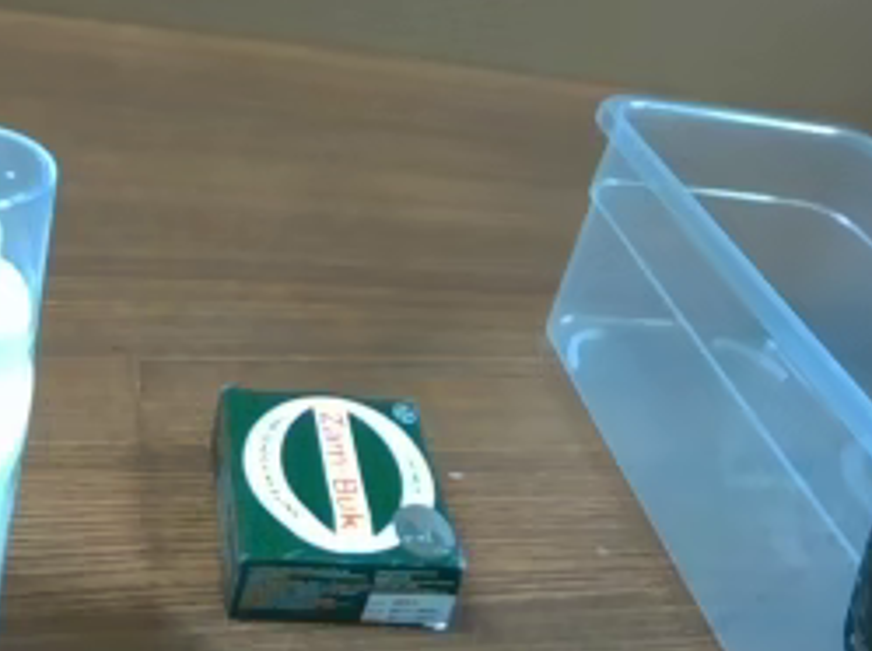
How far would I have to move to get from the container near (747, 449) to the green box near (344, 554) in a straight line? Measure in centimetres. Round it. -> 12 centimetres
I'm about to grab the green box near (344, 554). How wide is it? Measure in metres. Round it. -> 0.06 metres
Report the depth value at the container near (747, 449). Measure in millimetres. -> 324 millimetres
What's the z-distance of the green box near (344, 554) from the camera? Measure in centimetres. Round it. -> 30 centimetres
